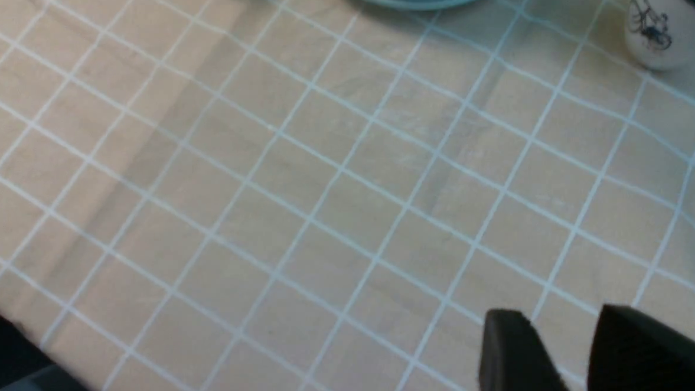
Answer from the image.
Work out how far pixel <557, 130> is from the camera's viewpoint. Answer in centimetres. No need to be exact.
34 cm
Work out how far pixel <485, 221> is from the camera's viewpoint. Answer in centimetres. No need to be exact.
33 cm
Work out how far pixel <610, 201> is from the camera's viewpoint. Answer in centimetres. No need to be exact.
33 cm
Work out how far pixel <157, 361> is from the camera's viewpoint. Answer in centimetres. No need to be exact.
31 cm
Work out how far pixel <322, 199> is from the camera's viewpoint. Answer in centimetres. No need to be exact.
33 cm
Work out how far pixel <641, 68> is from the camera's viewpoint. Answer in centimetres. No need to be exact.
36 cm
